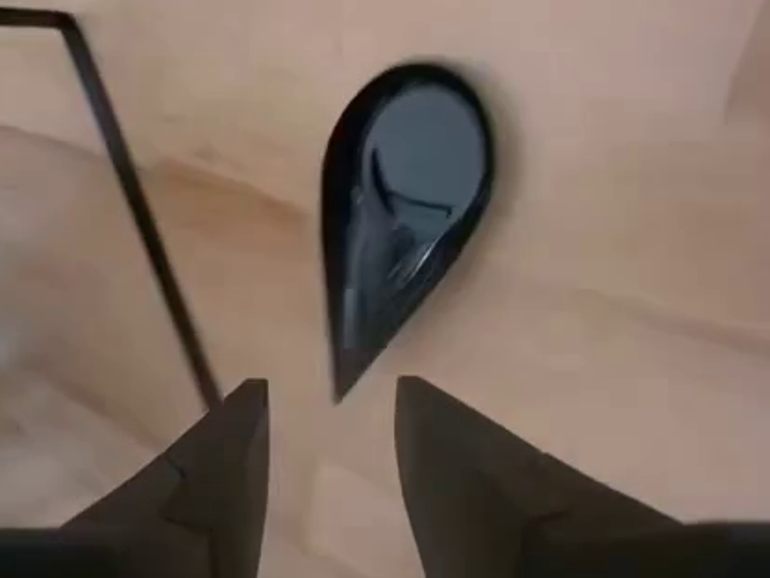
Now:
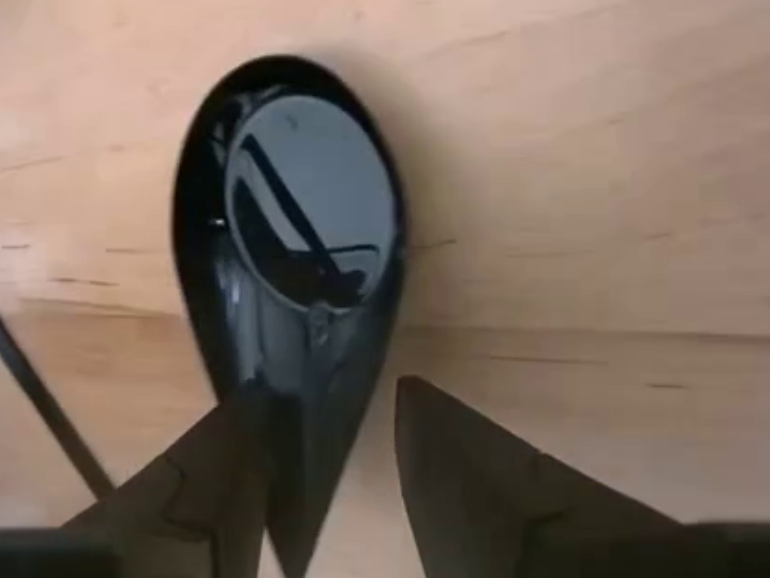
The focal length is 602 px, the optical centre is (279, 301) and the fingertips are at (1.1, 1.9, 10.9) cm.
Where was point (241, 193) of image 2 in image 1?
[375, 152]
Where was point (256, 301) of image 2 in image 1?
[367, 225]
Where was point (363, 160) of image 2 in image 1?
[476, 147]
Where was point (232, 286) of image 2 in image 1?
[357, 212]
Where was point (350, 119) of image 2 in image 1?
[476, 118]
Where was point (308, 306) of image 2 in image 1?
[399, 234]
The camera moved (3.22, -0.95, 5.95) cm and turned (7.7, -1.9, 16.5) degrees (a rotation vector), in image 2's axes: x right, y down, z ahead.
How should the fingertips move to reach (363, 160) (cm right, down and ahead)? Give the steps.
Same point in image 1: (476, 147)
Lens distortion: small
With the camera's turn undone = (476, 147) rotated by (-7.7, 1.9, -16.5) degrees = (452, 178)
Disparity in x = 452 − 363 = 89 px
Pixels from centre = 452 − 279 = 173 px
Depth = (focal length × move right − pixels from centre × move ahead) ÷ disparity = (602 × 3.22 − 173 × 5.95) ÷ 89 = (1938.44 − 1029.35) ÷ 89 = 909.09 ÷ 89 = 10.2 cm
Right of the camera = (x − centre x) × depth ÷ focal length = (363 − 279) × 10.2 ÷ 602 = 1.4 cm
Down from the camera = (y − centre y) × depth ÷ focal length = (160 − 301) × 10.2 ÷ 602 = -2.4 cm
Offset = (right, down, depth) − fingertips = (1.4, -2.4, 10.2) − (1.1, 1.9, 10.9) = (0.3, -4.3, -0.7) cm
Between the fingers? no
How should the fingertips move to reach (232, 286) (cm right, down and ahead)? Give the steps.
Same point in image 1: (357, 212)
Lens distortion: small
With the camera's turn undone = (357, 212) rotated by (-7.7, 1.9, -16.5) degrees = (359, 271)
Disparity in x = 359 − 232 = 127 px
Pixels from centre = 359 − 279 = 80 px
Depth = (focal length × move right − pixels from centre × move ahead) ÷ disparity = (602 × 3.22 − 80 × 5.95) ÷ 127 = (1938.44 − 476) ÷ 127 = 1462.44 ÷ 127 = 11.5 cm
Right of the camera = (x − centre x) × depth ÷ focal length = (232 − 279) × 11.5 ÷ 602 = -0.9 cm
Down from the camera = (y − centre y) × depth ÷ focal length = (286 − 301) × 11.5 ÷ 602 = -0.3 cm
Offset = (right, down, depth) − fingertips = (-0.9, -0.3, 11.5) − (1.1, 1.9, 10.9) = (-2.0, -2.2, 0.6) cm
Between the fingers? maybe
